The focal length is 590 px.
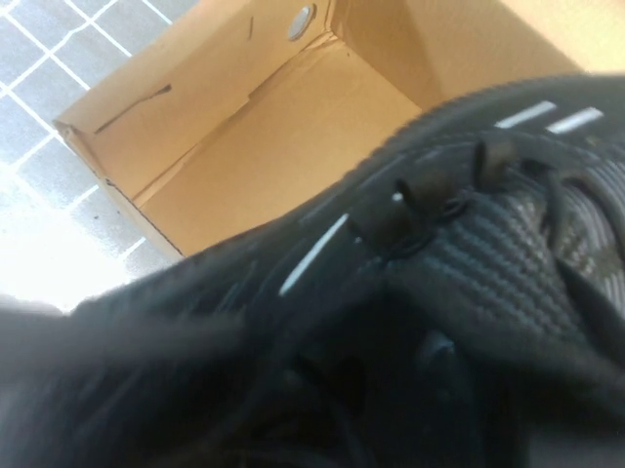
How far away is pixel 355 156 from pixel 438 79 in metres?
0.07

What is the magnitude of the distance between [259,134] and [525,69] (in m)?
0.17

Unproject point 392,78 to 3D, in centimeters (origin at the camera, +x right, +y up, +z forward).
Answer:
(6.0, 11.1, 40.4)

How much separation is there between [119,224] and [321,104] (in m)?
0.16

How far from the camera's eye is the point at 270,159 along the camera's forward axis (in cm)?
39.4

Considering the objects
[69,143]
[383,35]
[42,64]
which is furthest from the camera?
[42,64]

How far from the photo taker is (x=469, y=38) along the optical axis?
0.33 meters

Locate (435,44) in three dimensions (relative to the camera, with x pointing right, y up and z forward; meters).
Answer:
(0.078, 0.117, 0.353)

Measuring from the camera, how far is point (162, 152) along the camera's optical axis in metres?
0.36

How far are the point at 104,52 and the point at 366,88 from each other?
19.1 cm

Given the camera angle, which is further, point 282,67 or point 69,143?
point 282,67

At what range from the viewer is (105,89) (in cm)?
28.8

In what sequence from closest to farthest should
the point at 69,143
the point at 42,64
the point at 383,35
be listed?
the point at 69,143
the point at 383,35
the point at 42,64

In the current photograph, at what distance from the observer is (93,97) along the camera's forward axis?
285 mm

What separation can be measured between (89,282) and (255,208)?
0.12 metres

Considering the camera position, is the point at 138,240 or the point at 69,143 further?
the point at 138,240

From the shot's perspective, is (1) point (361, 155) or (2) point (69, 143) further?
(1) point (361, 155)

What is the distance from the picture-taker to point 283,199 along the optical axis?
38.8 centimetres

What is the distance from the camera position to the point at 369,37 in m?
0.39

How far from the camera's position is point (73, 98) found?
0.41m

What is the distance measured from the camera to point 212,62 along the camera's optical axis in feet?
1.08

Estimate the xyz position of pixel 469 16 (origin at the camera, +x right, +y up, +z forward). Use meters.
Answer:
(0.089, 0.122, 0.320)

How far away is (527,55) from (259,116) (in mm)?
172
